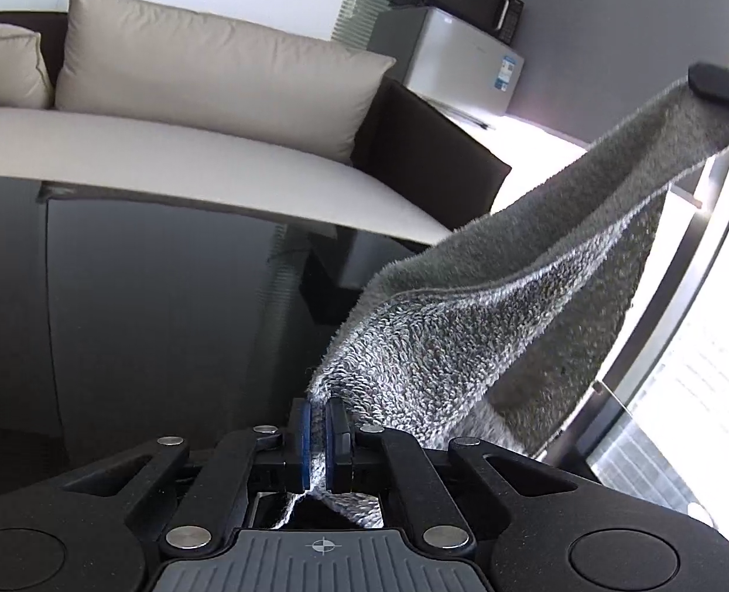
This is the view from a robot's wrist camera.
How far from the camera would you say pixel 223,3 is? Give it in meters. Pixel 223,3 sits about 1.186 m away.
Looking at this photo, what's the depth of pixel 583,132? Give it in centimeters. 130.3 cm from the camera.
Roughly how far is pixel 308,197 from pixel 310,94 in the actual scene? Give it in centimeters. Around 54.8 cm.
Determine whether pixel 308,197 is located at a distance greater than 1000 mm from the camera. no
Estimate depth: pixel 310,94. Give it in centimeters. I'd say 115.3 cm.
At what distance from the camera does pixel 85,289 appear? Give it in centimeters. That's 26.6 cm.
